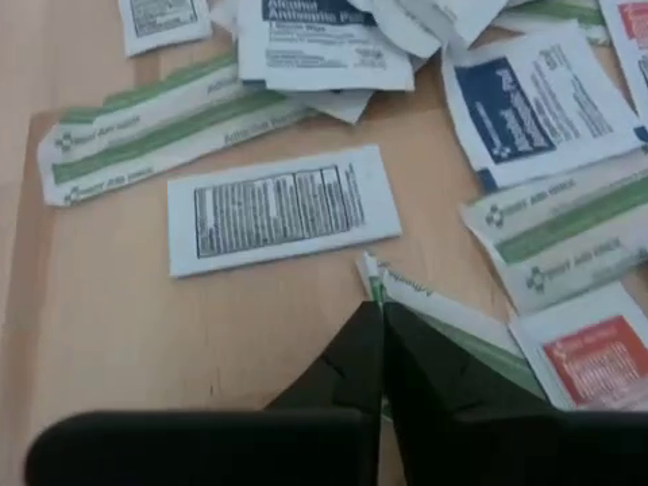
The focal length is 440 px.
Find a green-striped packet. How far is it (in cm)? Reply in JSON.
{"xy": [566, 228], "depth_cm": 11.6}
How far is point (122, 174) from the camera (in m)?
0.14
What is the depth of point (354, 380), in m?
0.07
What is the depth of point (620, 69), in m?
0.13
